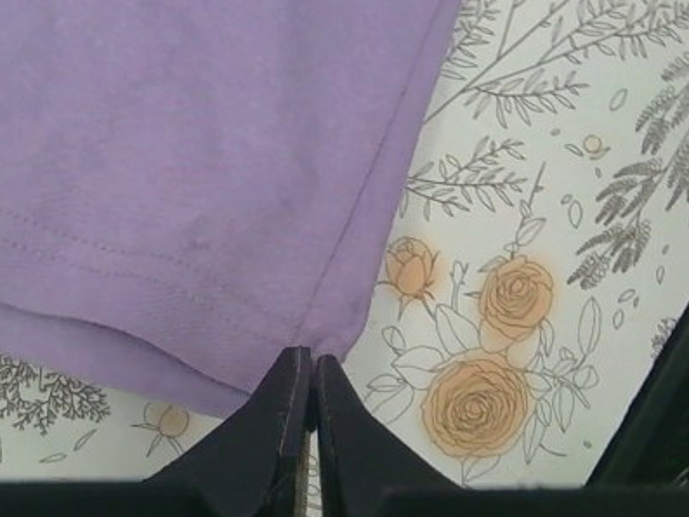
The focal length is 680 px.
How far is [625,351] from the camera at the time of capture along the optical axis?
0.247 meters

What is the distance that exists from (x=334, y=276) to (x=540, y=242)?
0.073 m

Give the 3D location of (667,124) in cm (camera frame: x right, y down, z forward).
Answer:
(10.9, -4.5, 23.5)

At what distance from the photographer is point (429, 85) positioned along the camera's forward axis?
0.214m

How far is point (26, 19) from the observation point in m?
0.190

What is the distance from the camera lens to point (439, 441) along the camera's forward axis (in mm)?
239

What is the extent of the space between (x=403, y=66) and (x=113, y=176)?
0.308 ft

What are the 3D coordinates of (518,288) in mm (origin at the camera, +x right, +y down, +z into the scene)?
(59, 10, 235)

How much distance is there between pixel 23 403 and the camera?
0.209 meters

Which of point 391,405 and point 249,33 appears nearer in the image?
point 249,33

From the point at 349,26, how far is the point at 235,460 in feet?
0.513

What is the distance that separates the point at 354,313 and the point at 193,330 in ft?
0.169

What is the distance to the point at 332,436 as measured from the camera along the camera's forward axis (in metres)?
0.093

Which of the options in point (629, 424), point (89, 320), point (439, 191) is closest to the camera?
point (89, 320)

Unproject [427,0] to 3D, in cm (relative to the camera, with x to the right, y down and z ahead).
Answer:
(2.5, -7.8, 21.0)

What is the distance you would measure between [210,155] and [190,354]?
6.1cm

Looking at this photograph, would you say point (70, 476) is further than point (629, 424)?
No

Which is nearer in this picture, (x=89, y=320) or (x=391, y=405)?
(x=89, y=320)

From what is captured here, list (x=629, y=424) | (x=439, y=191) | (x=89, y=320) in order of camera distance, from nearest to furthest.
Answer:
1. (x=89, y=320)
2. (x=439, y=191)
3. (x=629, y=424)

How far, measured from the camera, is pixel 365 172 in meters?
0.214

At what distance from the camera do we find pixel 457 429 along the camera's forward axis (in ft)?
0.786

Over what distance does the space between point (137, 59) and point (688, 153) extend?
0.184 metres

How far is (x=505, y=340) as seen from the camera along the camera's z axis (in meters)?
0.237
